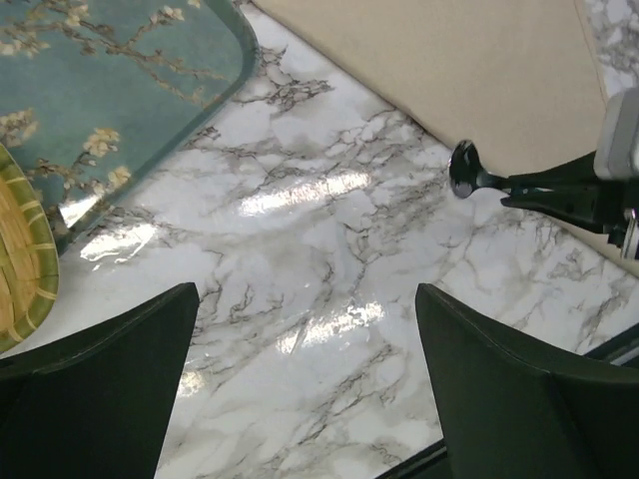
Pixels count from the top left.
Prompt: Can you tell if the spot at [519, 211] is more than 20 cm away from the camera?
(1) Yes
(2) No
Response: 1

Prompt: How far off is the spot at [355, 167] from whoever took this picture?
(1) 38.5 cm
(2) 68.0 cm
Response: 1

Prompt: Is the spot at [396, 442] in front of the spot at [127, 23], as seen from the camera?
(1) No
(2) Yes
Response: 1

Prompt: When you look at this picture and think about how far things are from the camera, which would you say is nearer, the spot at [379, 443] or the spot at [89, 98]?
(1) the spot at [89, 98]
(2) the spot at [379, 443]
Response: 1

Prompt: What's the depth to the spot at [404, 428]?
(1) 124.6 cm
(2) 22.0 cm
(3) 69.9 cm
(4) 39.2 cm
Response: 4

